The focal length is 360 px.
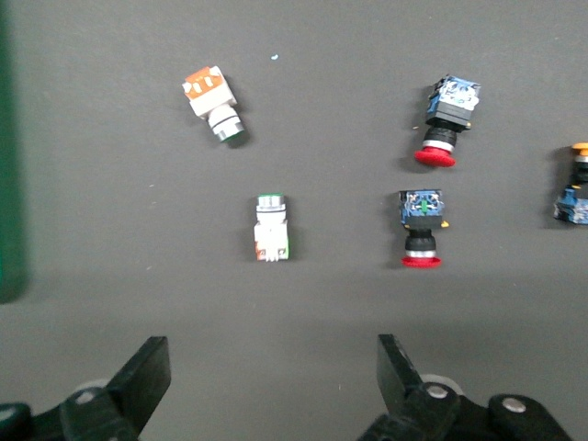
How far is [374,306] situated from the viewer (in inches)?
14.97

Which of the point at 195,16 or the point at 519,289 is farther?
the point at 519,289

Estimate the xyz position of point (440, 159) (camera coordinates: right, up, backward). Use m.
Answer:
(0.133, 0.060, -0.328)

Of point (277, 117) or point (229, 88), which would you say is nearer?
point (229, 88)

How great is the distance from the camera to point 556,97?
346 millimetres

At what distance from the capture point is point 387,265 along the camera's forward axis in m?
0.373

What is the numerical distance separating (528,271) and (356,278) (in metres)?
0.182

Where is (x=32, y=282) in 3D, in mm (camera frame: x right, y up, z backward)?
(-281, -62, -375)

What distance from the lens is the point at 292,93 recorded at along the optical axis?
0.346m

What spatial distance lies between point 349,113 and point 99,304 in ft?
1.081

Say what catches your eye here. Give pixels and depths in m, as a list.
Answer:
- dark switch bodies (422, 205): 0.335 m

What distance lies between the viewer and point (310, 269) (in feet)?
1.228

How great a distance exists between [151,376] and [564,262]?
16.28 inches

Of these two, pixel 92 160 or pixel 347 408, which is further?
pixel 347 408

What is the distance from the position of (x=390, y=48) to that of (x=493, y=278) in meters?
0.259

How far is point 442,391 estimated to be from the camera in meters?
0.103

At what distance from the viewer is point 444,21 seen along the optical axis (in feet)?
1.100

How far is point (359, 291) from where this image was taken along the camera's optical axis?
1.239 ft
